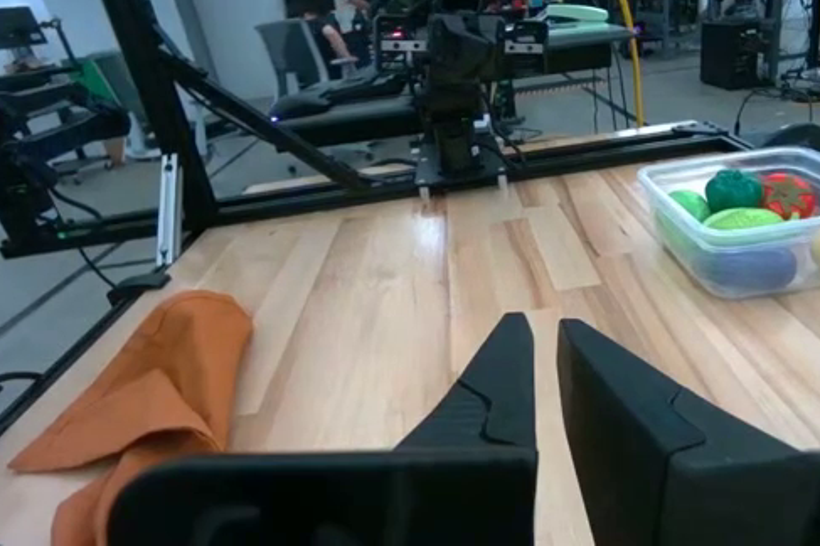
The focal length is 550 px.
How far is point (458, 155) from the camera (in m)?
0.760
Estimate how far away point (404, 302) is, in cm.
49.9
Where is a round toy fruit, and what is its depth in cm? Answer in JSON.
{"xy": [788, 199], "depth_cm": 49.1}
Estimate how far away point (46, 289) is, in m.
2.709
